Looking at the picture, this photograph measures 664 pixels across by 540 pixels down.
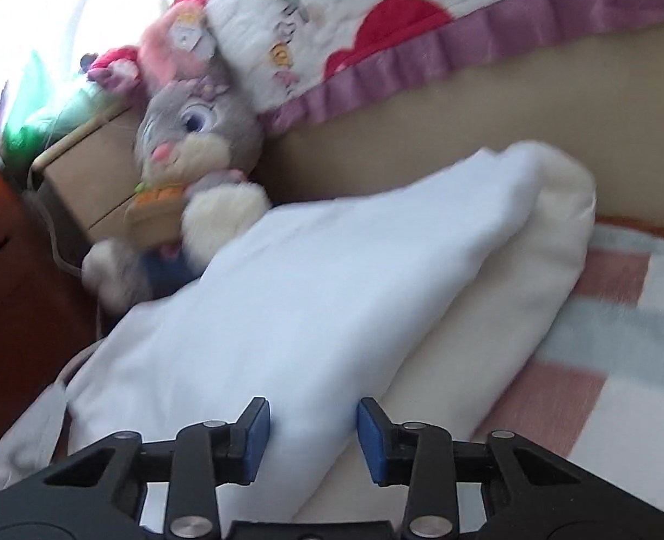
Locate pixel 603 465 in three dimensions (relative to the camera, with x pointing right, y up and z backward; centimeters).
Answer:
(13.2, -8.8, -14.8)

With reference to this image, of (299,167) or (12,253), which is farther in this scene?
(299,167)

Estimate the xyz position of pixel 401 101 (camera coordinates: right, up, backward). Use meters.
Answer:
(0.076, 0.184, -0.415)

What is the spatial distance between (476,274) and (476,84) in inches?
8.41

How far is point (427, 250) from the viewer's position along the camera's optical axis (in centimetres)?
20.3

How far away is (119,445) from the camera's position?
7.7 cm

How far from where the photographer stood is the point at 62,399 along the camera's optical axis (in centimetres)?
38.1

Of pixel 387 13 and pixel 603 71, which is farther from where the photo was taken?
pixel 387 13

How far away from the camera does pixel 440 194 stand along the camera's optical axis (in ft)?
0.85

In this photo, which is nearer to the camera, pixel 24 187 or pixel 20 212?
pixel 20 212

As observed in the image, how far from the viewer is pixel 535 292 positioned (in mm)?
234

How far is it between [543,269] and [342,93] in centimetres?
32.4

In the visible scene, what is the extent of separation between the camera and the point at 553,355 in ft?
0.73

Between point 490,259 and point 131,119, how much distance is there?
2.212ft

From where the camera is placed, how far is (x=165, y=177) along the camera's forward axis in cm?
54.4

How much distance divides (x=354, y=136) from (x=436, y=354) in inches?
14.89

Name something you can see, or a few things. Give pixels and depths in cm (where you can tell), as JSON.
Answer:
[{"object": "folded white garment", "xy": [295, 289]}, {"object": "quilt", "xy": [426, 11], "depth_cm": 31.0}, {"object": "checked blanket", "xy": [644, 332], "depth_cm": 19.5}, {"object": "cardboard box", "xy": [94, 180], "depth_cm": 63.7}]

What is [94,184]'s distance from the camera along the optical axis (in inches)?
25.13
